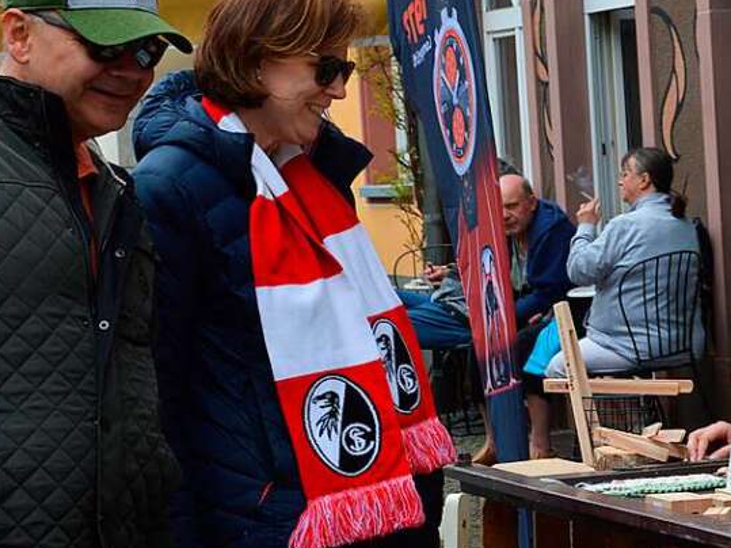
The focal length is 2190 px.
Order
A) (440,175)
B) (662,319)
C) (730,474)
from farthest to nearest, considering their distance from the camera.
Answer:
(662,319), (440,175), (730,474)

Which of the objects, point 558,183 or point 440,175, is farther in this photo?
point 558,183

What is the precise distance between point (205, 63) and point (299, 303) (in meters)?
0.42

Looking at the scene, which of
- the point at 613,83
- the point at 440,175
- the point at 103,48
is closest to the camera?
the point at 103,48

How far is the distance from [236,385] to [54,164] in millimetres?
546

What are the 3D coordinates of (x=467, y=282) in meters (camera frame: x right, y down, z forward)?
(0.26, 0.02, 5.63)

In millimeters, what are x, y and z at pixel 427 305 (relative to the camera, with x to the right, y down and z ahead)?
(284, 145, 9950)

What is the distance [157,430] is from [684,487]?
117cm

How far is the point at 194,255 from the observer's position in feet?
11.5

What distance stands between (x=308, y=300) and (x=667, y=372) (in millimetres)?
6871

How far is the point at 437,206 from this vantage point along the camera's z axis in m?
13.2

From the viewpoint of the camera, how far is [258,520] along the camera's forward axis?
3.45 m

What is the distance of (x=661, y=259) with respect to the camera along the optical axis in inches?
397

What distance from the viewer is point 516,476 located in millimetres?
4286

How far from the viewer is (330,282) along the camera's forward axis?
3.58m

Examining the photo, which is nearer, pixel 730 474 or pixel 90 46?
pixel 90 46

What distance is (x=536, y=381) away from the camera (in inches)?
414

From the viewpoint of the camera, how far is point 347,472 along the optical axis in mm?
3510

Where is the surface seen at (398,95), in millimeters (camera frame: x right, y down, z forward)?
(211, -1153, 14194)

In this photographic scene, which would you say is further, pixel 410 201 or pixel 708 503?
pixel 410 201

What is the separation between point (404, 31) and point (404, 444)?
2.12m

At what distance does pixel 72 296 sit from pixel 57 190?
0.17 m

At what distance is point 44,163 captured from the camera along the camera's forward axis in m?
3.13
